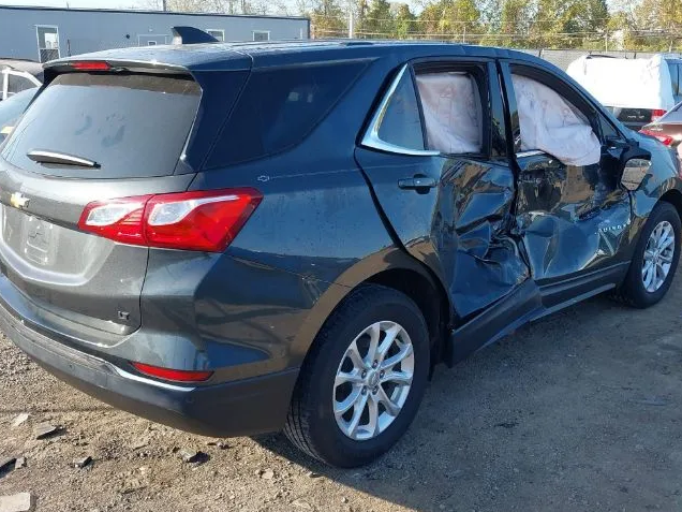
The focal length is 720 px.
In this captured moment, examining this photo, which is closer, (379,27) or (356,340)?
(356,340)

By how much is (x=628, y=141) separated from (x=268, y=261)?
3.25 metres

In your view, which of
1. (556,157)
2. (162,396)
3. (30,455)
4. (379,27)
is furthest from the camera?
(379,27)

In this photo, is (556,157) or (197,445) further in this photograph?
(556,157)

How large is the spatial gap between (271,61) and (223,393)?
1281mm

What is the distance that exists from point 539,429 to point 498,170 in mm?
1313

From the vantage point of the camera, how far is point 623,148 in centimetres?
471

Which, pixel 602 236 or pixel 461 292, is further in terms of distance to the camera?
pixel 602 236

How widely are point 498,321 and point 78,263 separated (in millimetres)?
2074

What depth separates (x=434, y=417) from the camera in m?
3.63

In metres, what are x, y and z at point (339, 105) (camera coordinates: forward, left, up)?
(2.95, 0.01, 0.62)

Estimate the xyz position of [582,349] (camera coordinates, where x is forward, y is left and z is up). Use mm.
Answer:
(4493, -1505, -579)

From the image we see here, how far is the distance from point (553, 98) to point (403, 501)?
259 centimetres

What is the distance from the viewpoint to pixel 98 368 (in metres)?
2.70

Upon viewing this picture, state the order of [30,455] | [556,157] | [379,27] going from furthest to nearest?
[379,27] > [556,157] > [30,455]

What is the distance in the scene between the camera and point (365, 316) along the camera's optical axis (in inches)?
115

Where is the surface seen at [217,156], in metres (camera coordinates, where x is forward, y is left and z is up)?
(2.54, 0.44, 0.36)

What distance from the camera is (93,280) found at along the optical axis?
2.64m

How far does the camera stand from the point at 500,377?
13.4ft

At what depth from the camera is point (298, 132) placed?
278 centimetres

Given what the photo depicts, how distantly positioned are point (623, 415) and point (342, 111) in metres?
2.13

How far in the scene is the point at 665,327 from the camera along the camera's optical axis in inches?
191

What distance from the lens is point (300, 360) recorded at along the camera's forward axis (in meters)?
2.76
